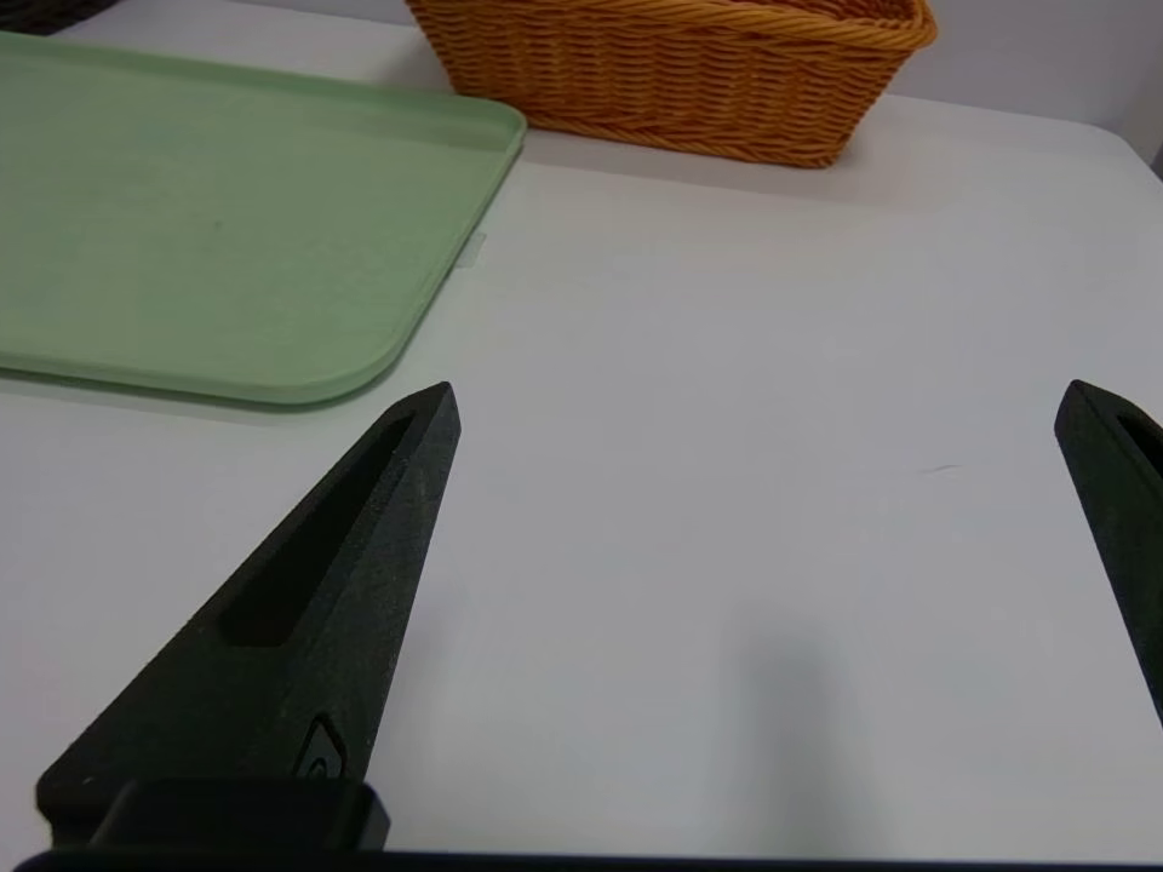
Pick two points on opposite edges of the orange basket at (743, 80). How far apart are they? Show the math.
Real size ≈ 24.1 cm
Edge pixels: (452, 83), (887, 83)
Size in the image = 887 - 452 = 435 px
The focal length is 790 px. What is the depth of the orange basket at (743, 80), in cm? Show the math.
Distance from the camera = focal length × real size / size in the image = 790 × 24.1 / 435 = 43.8 cm
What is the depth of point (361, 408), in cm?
26.6
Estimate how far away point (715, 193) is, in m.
0.422
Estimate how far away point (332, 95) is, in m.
0.447
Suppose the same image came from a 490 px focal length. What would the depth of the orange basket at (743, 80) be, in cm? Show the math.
Distance from the camera = focal length × real size / size in the image = 490 × 24.1 / 435 = 27.1 cm
